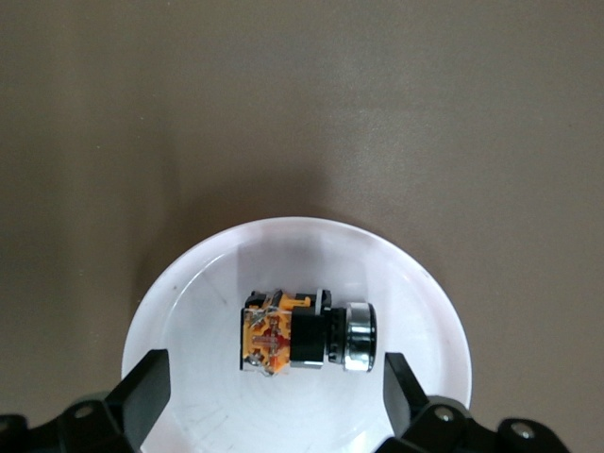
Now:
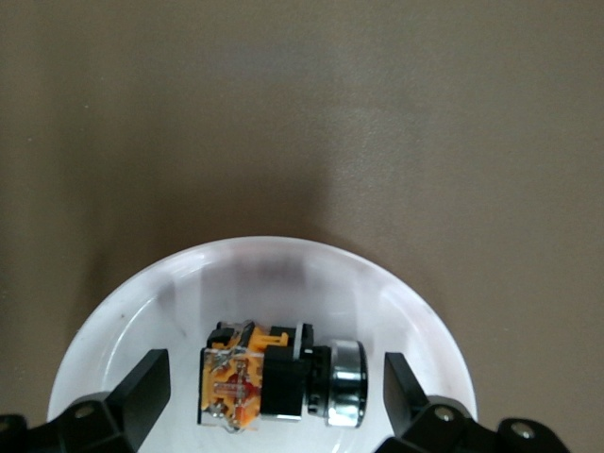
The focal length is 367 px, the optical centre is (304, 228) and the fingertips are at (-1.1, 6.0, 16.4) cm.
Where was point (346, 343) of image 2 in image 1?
[359, 305]
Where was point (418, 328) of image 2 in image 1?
[420, 293]
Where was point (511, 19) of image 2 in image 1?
[490, 27]
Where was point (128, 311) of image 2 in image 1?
[179, 284]
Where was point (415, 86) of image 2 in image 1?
[410, 88]
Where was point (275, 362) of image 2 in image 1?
[300, 317]
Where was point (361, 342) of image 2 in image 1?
[371, 303]
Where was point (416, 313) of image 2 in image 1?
[418, 280]
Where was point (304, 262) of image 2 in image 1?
[321, 238]
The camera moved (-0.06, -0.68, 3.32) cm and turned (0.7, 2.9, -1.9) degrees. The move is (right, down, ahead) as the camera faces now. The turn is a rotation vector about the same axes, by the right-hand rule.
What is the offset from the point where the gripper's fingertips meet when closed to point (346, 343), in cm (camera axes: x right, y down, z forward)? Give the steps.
In image 1: (359, 305)
Lens distortion: small
Without the rotation = (359, 305) rotated by (-0.7, -2.9, 1.9) degrees = (338, 311)
Shift in y = 311 - 343 = -32 px
Pixels from centre = 311 - 228 = 83 px
Depth = (focal length * move down - pixels from centre * move ahead) / shift = (367 * (-0.68) - 83 * 3.32) / (-32) = (-249.56 - 275.56) / (-32) = -525.12 / (-32) = 16.4 cm
Right of the camera = (x - centre x) * depth / focal length = (346 - 304) * 16.4 / 367 = 1.9 cm
Down from the camera = (y - centre y) * depth / focal length = (343 - 228) * 16.4 / 367 = 5.1 cm
Offset = (right, down, depth) - fingertips = (1.9, 5.1, 16.4) - (-1.1, 6.0, 16.4) = (3.0, -0.9, 0.0) cm
Is that point where the fingertips would close? maybe
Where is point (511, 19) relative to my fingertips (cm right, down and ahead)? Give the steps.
In image 1: (490, 27)
Lens distortion: small
Without the rotation = (490, 27) rotated by (-0.7, -2.9, 1.9) degrees = (472, 43)
Shift in x = 472 - 511 = -39 px
Pixels from centre = 472 - 304 = 168 px
Depth = (focal length * move right - pixels from centre * move ahead) / shift = (367 * (-0.06) - 168 * 3.32) / (-39) = (-22.02 - 557.76) / (-39) = -579.78 / (-39) = 14.9 cm
Right of the camera = (x - centre x) * depth / focal length = (511 - 304) * 14.9 / 367 = 8.4 cm
Down from the camera = (y - centre y) * depth / focal length = (19 - 228) * 14.9 / 367 = -8.5 cm
Offset = (right, down, depth) - fingertips = (8.4, -8.5, 14.9) - (-1.1, 6.0, 16.4) = (9.5, -14.5, -1.5) cm
Is that point where the fingertips would close? no
